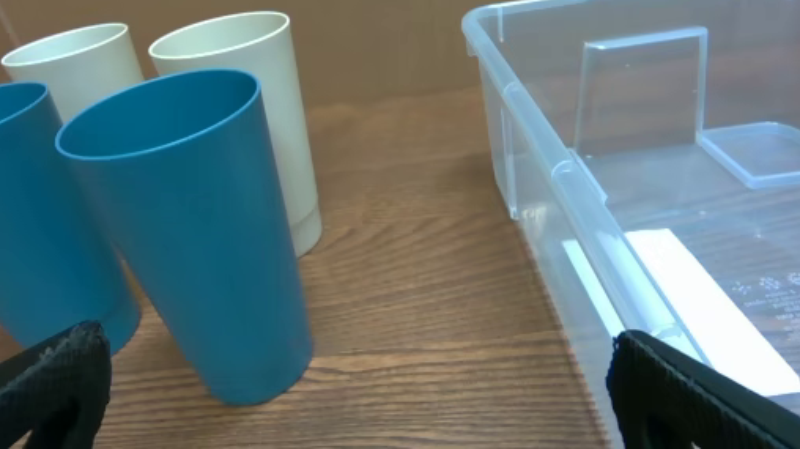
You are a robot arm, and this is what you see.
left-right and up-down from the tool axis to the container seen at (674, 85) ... 0.244 m right / 0.045 m down
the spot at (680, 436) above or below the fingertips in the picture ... below
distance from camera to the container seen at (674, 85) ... 0.398 m
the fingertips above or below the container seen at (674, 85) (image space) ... below
